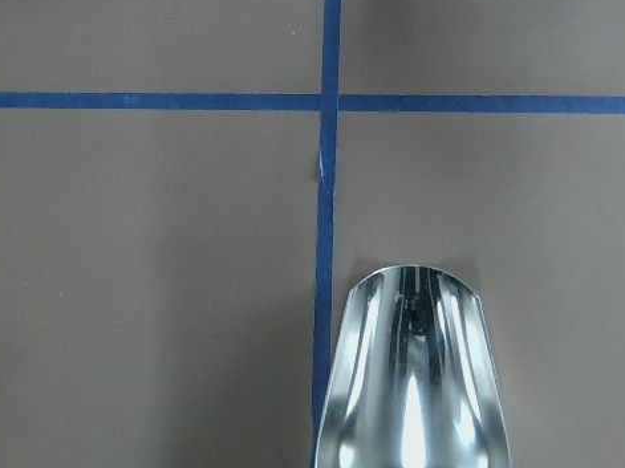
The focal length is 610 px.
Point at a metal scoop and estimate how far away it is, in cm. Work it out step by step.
Pixel: (413, 414)
Edges: (331, 378), (495, 378)
Size in pixels = 495 − 331 = 164 px
Physical size ≈ 8.7 cm
Depth = focal length × physical size / size in pixels = 610 × 8.7 / 164 = 32.4 cm
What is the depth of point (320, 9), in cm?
36.6
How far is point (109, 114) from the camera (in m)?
0.371
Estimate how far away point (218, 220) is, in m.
0.362
